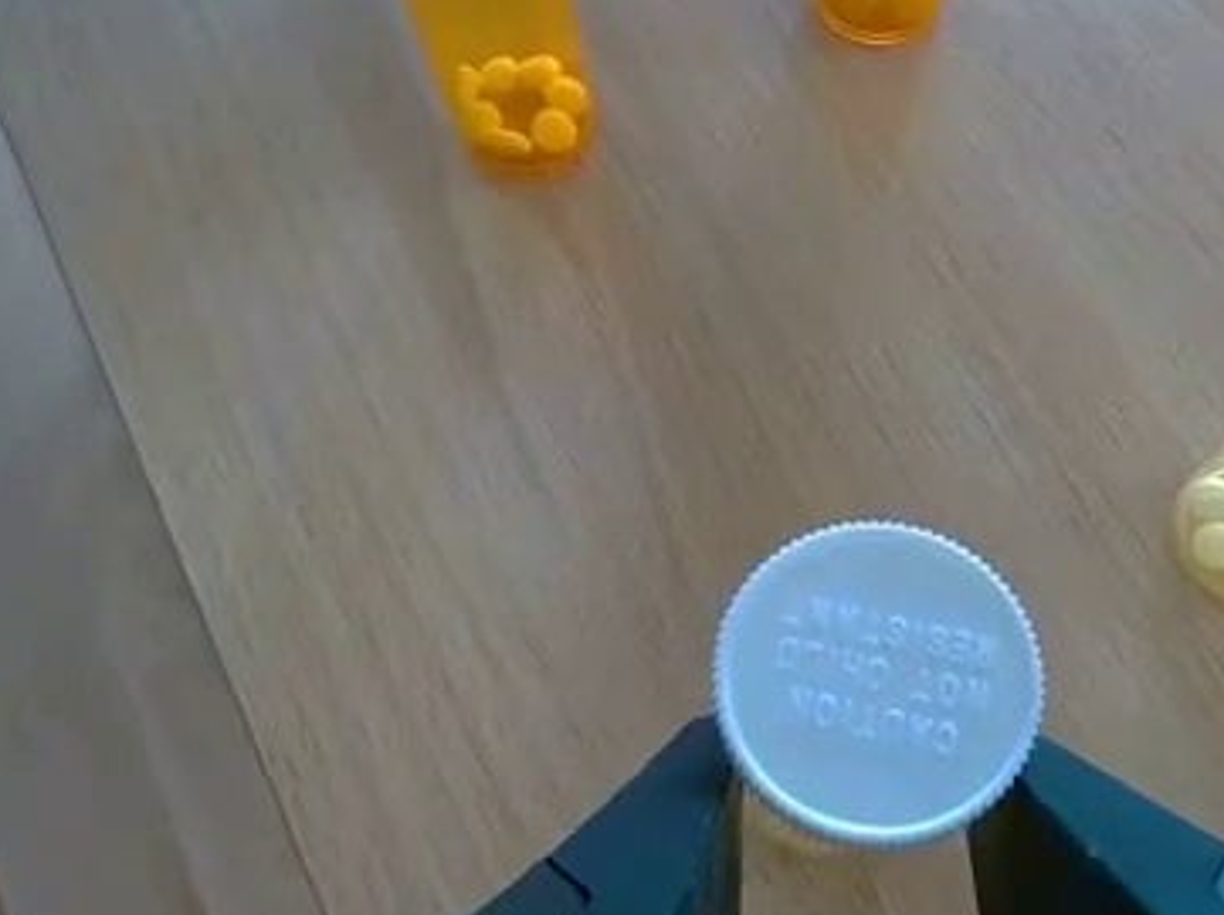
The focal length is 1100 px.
Question: Determine the physical width of the white cap at <873, 662>. Roughly is fine.
Answer: 26 millimeters

Question: Camera distance of the white cap at <873, 662>? Roughly is fine.
Answer: 90 millimeters

